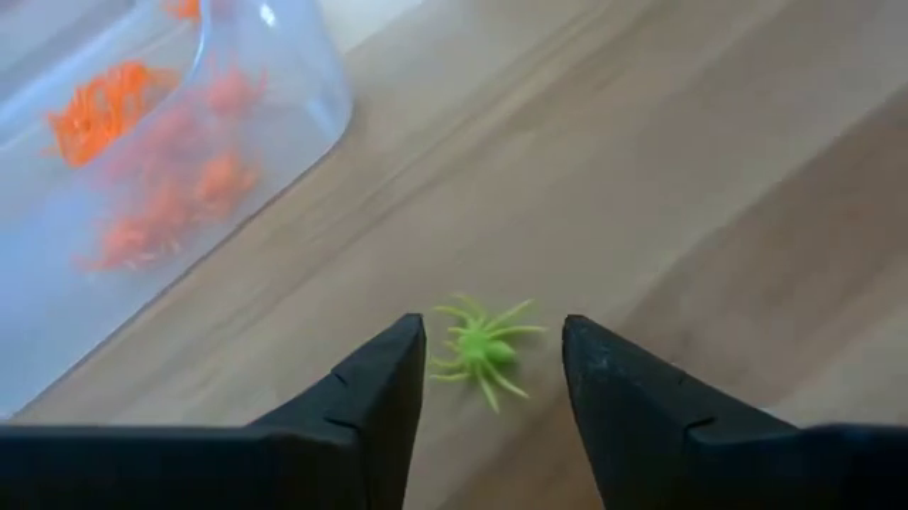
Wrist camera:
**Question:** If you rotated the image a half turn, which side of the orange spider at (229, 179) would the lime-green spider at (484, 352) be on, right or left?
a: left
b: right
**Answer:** a

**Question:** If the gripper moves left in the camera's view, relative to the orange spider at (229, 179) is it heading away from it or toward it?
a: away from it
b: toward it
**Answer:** b

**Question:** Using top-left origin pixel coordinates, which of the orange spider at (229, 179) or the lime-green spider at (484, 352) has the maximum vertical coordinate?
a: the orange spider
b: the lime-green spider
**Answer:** b

